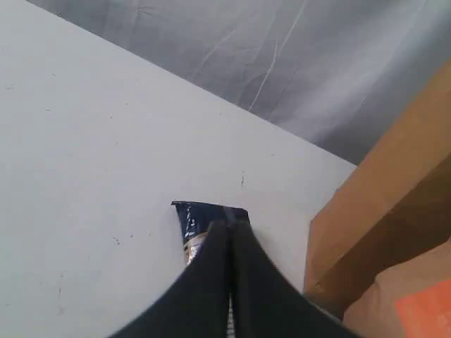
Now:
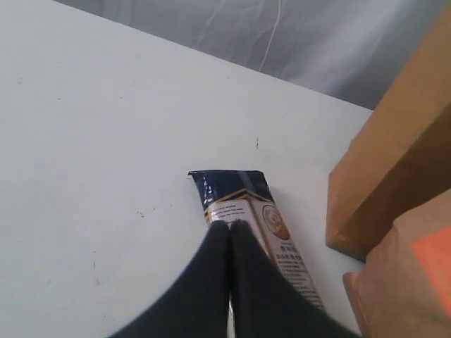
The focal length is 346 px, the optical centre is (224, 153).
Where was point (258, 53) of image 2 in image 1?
[250, 93]
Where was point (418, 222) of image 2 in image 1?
[401, 281]
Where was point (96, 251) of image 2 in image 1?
[64, 276]
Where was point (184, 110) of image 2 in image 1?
[173, 138]
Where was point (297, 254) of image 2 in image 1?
hidden
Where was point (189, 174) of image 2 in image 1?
[173, 203]
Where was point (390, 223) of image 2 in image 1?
[372, 278]
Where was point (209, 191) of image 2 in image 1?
[192, 224]
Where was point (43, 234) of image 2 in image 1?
[9, 251]
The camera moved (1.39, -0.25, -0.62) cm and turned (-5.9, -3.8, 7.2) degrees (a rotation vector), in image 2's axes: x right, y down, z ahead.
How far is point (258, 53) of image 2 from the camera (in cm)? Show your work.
In image 1: (250, 93)
Lens distortion: small
Corrected for the turn = (250, 93) rotated by (5.9, 3.8, -7.2) degrees = (264, 51)
Parallax in x = 264 − 258 = 6 px, too small to triangulate
Depth by eye ≈ 81.4 cm
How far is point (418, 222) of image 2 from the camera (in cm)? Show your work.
In image 1: (401, 281)
Lens distortion: small
Corrected for the turn = (401, 281) rotated by (5.9, 3.8, -7.2) degrees = (438, 221)
Parallax in x = 438 − 418 = 20 px
Pixels from centre = 438 − 224 = 214 px
Depth = (focal length × move right − pixels from centre × move ahead) ÷ parallax = (346 × 1.39 − 214 × (-0.62)) ÷ 20 = (480.94 − (-132.68)) ÷ 20 = 613.62 ÷ 20 = 30.7 cm
